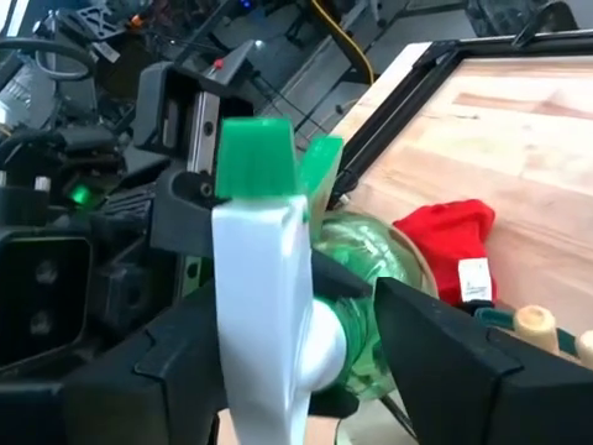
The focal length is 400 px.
1. Taking leftward in the camera view as positive, is the sideways position of the red glove minus that of the gripper positive or negative?
(1) negative
(2) positive
1
2. On a round trip from its current spot to the red glove and back, does the gripper's outbound leg head left in the camera view?
(1) yes
(2) no
2
3. With two side-by-side cameras at this spot, which would have the smaller pixel offset between views: the green nozzle cap near column 256, row 161 or the red glove?
(1) the green nozzle cap
(2) the red glove
2
4. In a top-to-bottom list of what's in the photo, would the red glove be placed ahead of the green nozzle cap near column 256, row 161?
(1) no
(2) yes
1
